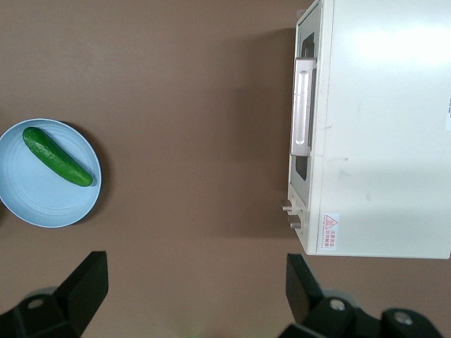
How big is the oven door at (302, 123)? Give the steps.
Physical size ≈ 28.9 cm
Endpoints: (298, 195), (309, 12)
Size in pixels = √((309 - 298)² + (195 - 12)²) = 183 px
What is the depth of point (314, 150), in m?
0.408
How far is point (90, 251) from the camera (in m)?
0.660
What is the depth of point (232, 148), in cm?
61.7
